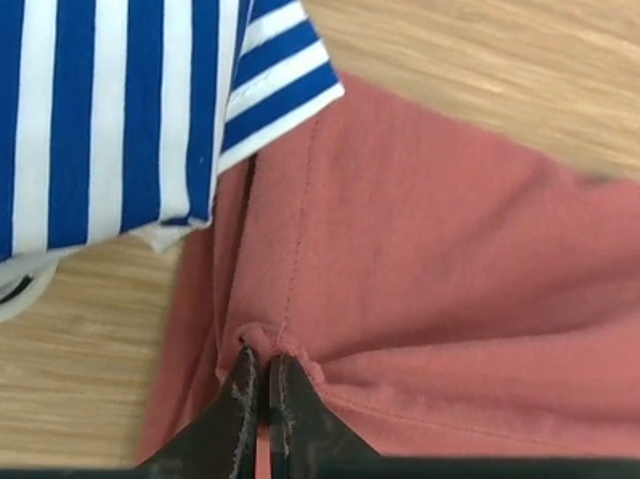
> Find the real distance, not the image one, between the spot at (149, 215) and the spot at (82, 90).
0.020 m.
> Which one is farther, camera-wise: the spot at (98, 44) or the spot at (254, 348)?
The spot at (254, 348).
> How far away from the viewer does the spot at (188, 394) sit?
0.177 m.
